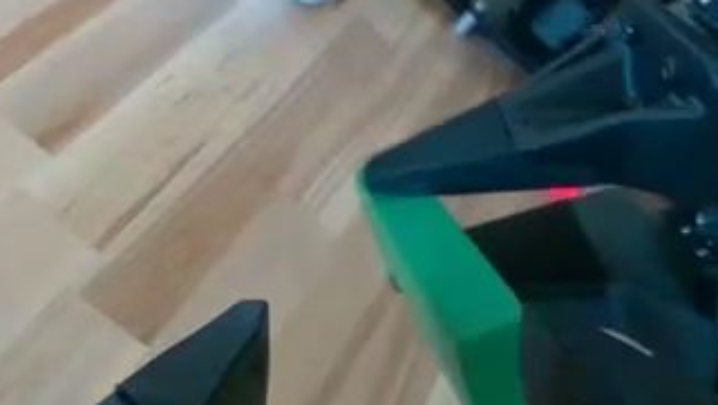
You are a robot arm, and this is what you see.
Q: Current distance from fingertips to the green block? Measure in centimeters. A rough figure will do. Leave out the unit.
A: 5
